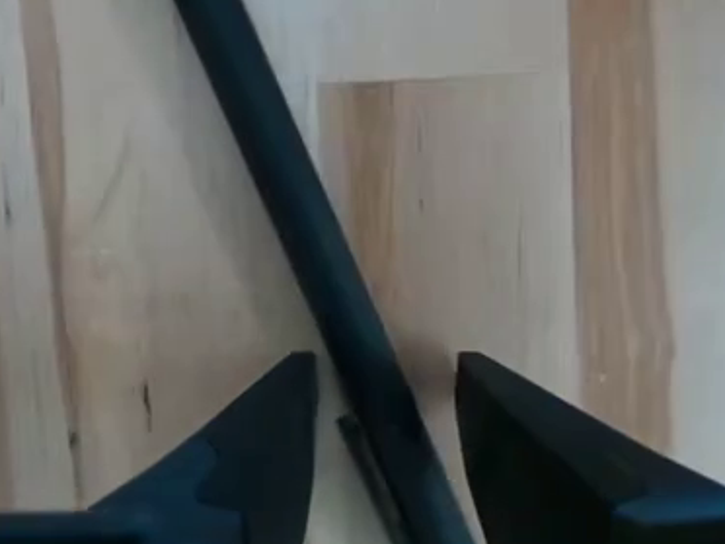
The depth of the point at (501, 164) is 0.109 m.
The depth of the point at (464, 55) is 0.106 m.
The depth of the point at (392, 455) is 0.109 m.
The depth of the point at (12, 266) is 0.099 m.
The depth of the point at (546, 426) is 0.078 m.
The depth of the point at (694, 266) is 0.117 m.
